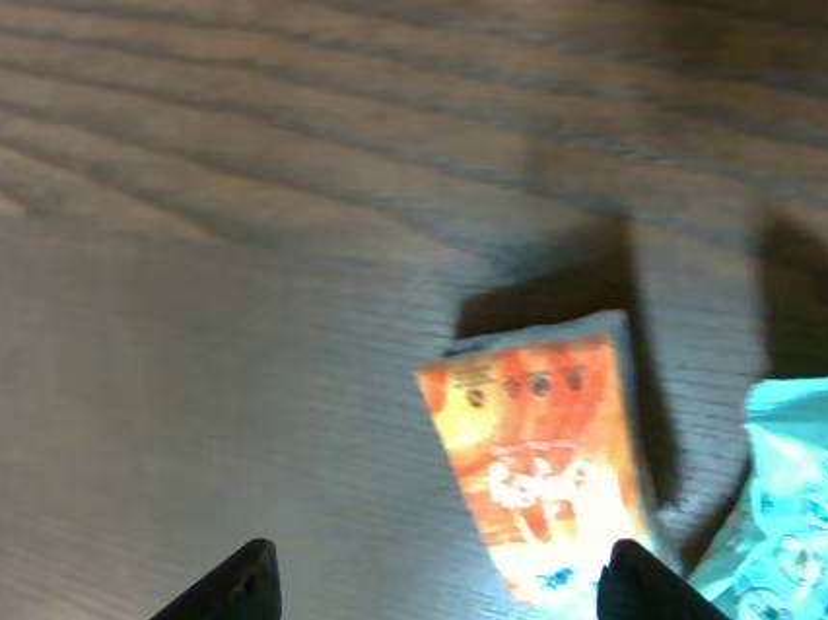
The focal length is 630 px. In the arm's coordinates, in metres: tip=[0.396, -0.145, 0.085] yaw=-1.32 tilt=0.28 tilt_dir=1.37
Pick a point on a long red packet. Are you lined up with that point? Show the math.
Long red packet: at (525, 391)
Going straight down, the gripper lands at: (498, 412)
Offset right in the image ≈ 0.006 m
Offset up in the image ≈ 0.006 m
Image right, in the arm's axes = (cos(yaw), sin(yaw)) = (cos(-1.32), sin(-1.32)) = (0.248, -0.969)
Image up, in the arm's axes = (-sin(yaw), cos(yaw)) = (0.969, 0.248)
Move = offset right × image right + offset up × image up = 0.006 × (0.248, -0.969) + 0.006 × (0.969, 0.248) = (0.007, -0.004) m
Goal = tip + move = (0.396, -0.145) + (0.007, -0.004) = (0.403, -0.149) m
Length of the move = √(0.007² + (-0.004)²) = 0.008 m
Lined up (within 0.02 m)? 0.008 < 0.02, so yes
